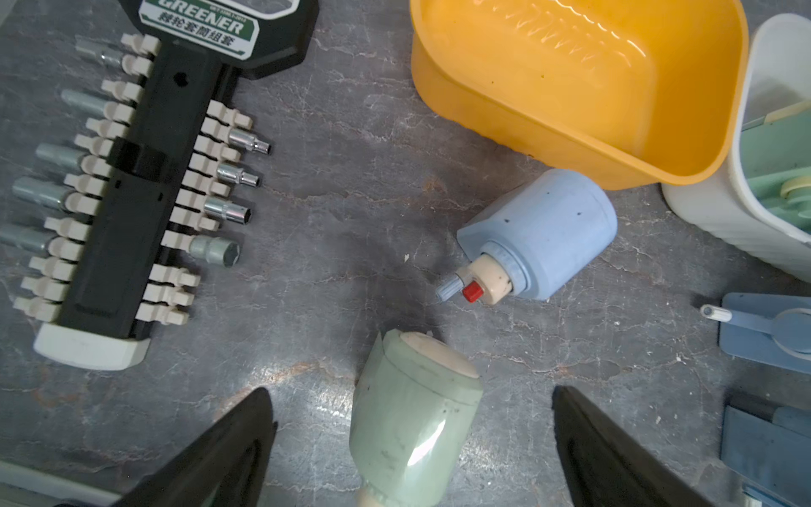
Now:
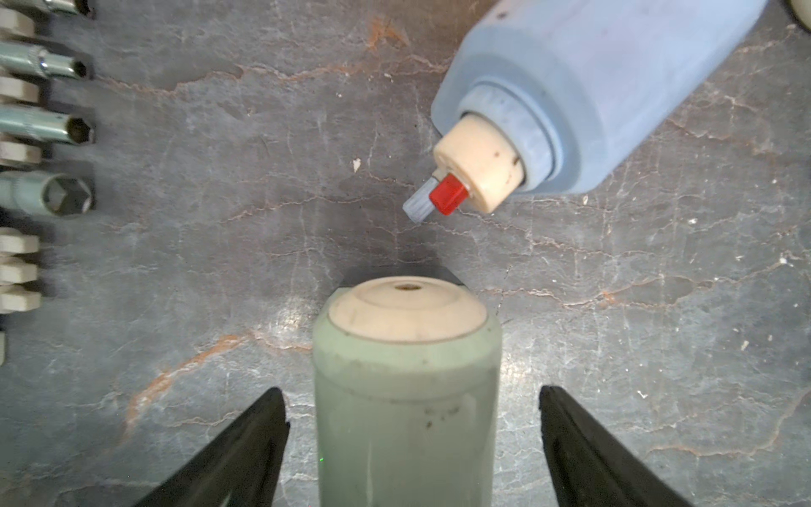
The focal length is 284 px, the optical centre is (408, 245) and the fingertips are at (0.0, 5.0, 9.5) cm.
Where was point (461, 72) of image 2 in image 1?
[481, 232]
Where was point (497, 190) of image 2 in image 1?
[499, 294]
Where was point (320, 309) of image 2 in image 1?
[368, 350]
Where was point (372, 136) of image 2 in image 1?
[418, 241]
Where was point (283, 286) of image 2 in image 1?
[346, 331]
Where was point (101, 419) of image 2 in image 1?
[195, 415]
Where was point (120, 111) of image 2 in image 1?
[270, 206]
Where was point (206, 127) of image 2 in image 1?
[319, 222]
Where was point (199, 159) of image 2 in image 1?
[310, 241]
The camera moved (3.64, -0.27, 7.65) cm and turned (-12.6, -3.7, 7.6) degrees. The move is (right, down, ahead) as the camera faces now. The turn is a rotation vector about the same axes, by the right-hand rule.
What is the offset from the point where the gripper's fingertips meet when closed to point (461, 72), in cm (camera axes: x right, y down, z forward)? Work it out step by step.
In image 1: (481, 232)
Lens distortion: small, but non-square pixels can throw off triangulation
Depth ≈ 8.2 cm
Right of the camera ≈ 1.5 cm
Down from the camera ≈ -4.7 cm
From the fingertips = (right, down, depth) − fingertips = (1.5, -4.7, 8.2) − (0.0, 5.0, 9.5) = (1.5, -9.7, -1.3) cm
Between the fingers? no
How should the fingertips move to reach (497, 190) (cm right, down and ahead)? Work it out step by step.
In image 1: (499, 294)
Lens distortion: small, but non-square pixels can throw off triangulation
Depth ≈ 7.7 cm
Right of the camera = (x − centre x) × depth ÷ focal length = (497 − 408) × 7.7 ÷ 284 = 2.4 cm
Down from the camera = (y − centre y) × depth ÷ focal length = (190 − 245) × 7.7 ÷ 284 = -1.5 cm
From the fingertips = (right, down, depth) − fingertips = (2.4, -1.5, 7.7) − (0.0, 5.0, 9.5) = (2.4, -6.5, -1.8) cm
Between the fingers? no
